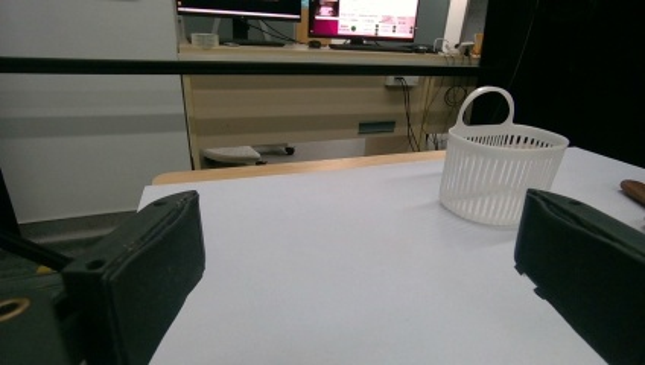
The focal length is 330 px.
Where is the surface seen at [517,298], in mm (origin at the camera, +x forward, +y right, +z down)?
(269, 160, 96)

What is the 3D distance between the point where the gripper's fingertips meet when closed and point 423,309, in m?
0.180

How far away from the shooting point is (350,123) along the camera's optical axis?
1.657 metres

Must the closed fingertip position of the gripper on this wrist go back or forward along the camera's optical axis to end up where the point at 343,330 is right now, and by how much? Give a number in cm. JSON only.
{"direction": "forward", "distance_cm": 11.9}

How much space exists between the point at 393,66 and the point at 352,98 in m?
0.358

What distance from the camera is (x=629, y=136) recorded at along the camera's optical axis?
1214 mm

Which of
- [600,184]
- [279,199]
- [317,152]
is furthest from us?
[317,152]

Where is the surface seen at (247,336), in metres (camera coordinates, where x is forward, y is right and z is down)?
(0.224, -0.052, 0.105)

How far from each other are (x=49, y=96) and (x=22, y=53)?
146 millimetres

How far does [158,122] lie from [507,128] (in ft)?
4.213

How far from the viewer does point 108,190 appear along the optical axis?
1.371 metres

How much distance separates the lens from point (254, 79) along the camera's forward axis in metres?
1.406

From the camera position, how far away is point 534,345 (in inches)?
8.94

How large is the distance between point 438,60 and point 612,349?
175.9 centimetres

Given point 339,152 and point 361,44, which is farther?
point 339,152

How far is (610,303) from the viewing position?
0.064 m

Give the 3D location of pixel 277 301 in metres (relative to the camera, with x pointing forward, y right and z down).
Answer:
(0.255, -0.035, 0.092)

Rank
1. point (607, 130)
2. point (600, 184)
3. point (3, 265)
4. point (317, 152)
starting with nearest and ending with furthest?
point (600, 184) < point (3, 265) < point (607, 130) < point (317, 152)

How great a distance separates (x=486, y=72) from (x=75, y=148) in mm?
1691

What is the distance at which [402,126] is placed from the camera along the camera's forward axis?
174.8cm

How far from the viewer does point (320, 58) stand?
1436 mm

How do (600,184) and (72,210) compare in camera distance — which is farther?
(72,210)

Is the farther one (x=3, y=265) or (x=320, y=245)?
(x=3, y=265)

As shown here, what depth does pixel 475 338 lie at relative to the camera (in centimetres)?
23.1

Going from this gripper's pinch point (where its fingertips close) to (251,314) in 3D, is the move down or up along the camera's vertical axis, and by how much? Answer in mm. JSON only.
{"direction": "down", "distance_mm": 89}

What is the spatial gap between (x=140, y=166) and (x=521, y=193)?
141.3cm

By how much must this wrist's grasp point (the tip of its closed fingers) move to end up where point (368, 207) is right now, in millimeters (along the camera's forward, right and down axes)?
(292, 46, 23)
